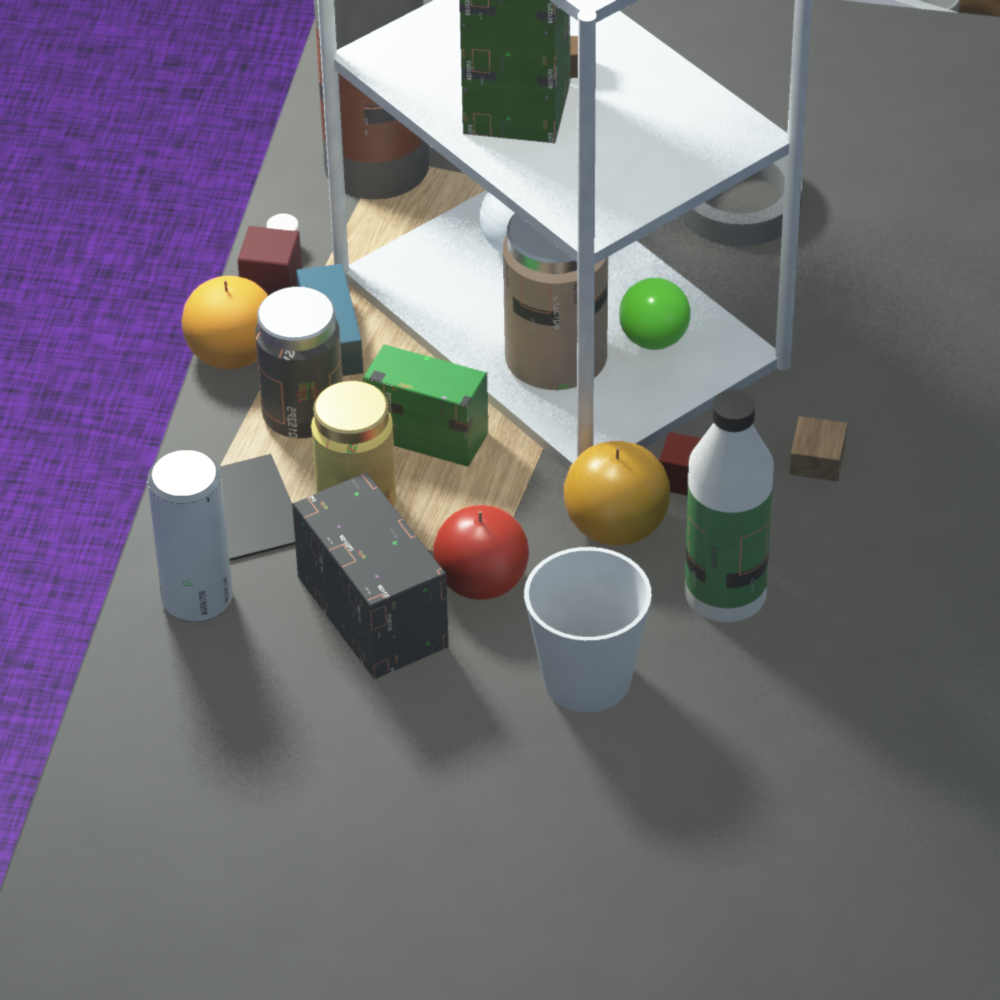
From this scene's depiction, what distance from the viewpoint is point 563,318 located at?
9.223 feet

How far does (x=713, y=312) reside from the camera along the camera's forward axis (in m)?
2.933

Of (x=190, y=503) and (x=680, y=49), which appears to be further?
(x=680, y=49)

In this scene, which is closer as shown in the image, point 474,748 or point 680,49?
point 474,748

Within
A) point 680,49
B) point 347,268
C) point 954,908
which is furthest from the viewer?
point 680,49

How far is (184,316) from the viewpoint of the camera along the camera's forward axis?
2.885 meters

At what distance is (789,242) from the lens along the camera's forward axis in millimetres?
2805

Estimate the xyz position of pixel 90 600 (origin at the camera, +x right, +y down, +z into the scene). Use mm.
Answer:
(-417, 102, 3747)

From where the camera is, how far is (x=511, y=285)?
2.811 metres

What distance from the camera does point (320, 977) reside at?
8.181ft

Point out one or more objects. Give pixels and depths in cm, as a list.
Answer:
- box [371, 575]: 264.3 cm
- can [190, 535]: 265.2 cm

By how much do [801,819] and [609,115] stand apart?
1.832 feet

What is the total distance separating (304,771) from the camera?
2621mm

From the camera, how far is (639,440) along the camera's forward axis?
283.3 centimetres

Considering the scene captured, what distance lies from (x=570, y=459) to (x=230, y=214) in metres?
1.417

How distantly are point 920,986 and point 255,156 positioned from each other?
1.974 metres

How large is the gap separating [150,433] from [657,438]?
1.176 m

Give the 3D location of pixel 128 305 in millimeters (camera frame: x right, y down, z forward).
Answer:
(-410, -214, 4056)
